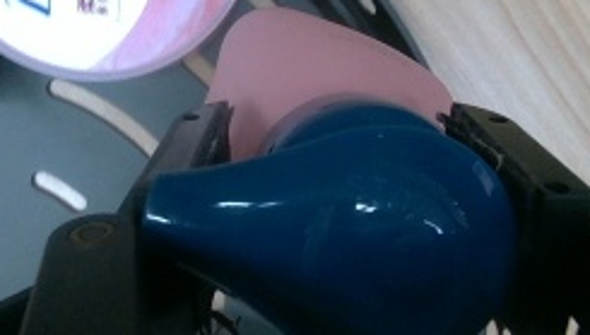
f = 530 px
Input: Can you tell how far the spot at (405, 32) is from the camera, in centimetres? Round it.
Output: The depth is 20 cm.
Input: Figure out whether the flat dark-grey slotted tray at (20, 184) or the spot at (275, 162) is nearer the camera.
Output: Going with the spot at (275, 162).
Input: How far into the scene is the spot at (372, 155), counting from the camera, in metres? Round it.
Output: Maybe 0.07 m.
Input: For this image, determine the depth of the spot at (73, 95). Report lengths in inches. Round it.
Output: Maybe 9 in.
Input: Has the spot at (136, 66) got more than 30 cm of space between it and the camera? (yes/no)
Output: No
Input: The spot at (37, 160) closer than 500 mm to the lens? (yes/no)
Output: Yes
